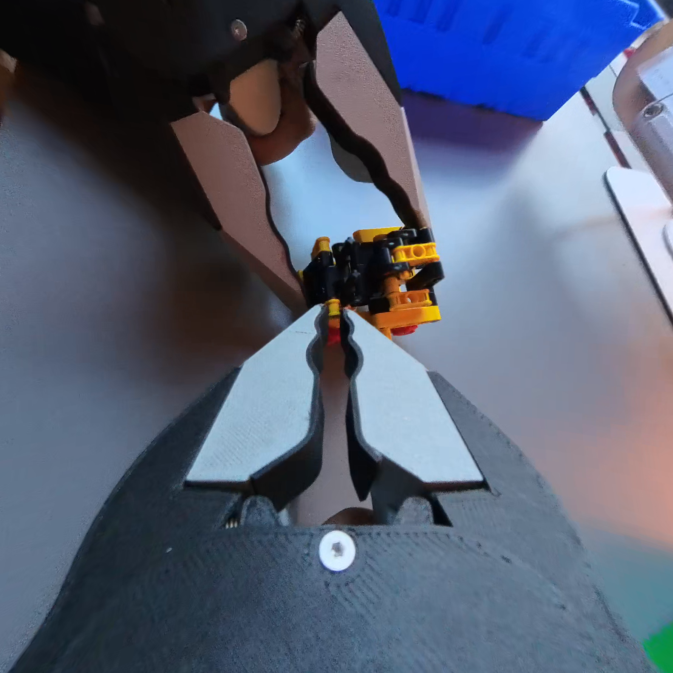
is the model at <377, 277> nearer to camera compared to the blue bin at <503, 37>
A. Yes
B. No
A. Yes
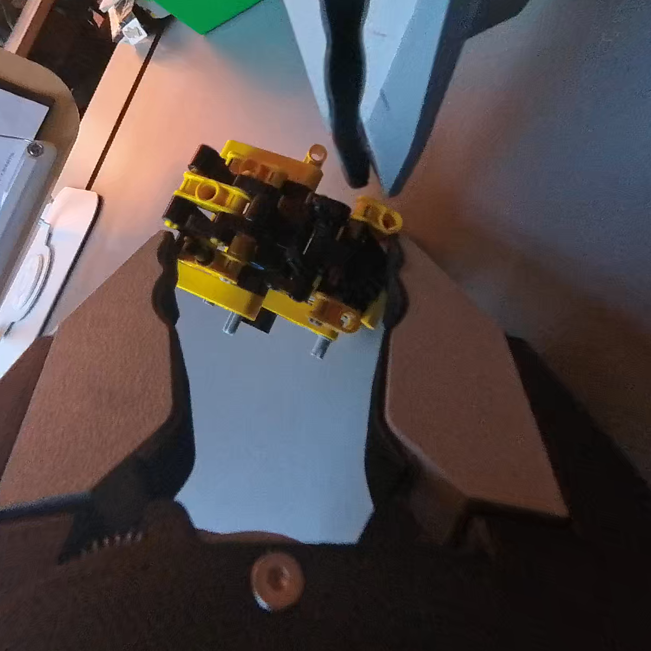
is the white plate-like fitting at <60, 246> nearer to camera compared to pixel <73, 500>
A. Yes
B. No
B. No
